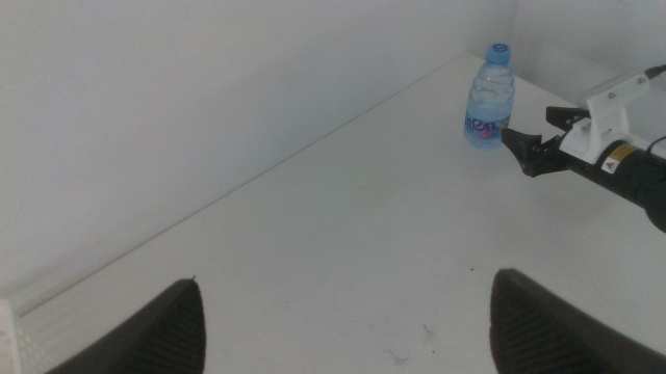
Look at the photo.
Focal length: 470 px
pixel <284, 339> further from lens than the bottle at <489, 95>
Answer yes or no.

No

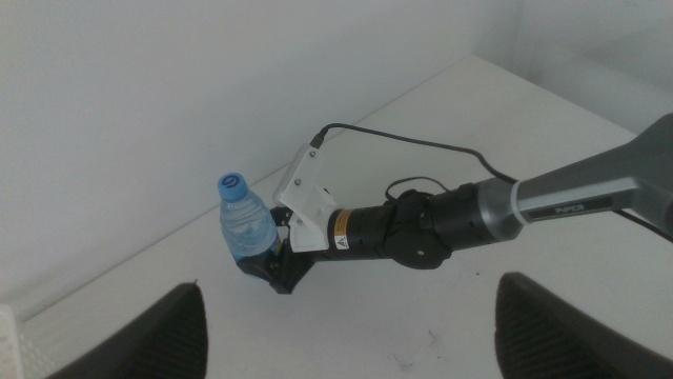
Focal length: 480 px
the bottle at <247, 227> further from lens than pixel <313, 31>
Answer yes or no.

No

